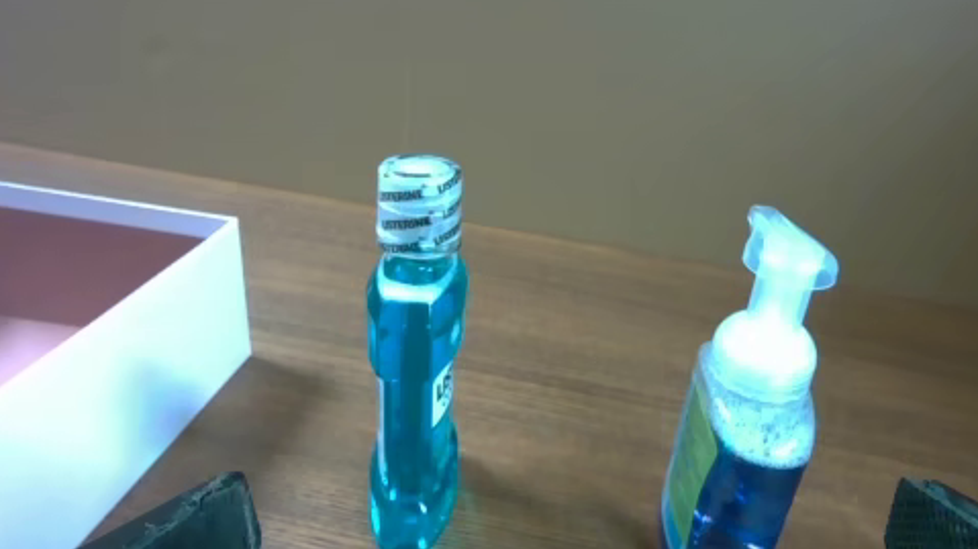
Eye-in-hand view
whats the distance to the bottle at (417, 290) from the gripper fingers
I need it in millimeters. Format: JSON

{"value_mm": 164}

